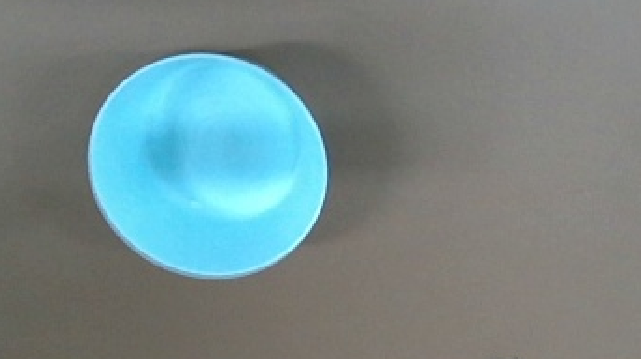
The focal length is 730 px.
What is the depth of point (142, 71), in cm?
35.4
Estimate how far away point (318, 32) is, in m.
0.383
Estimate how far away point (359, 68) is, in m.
0.387
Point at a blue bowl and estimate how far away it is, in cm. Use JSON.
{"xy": [208, 152], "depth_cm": 40.1}
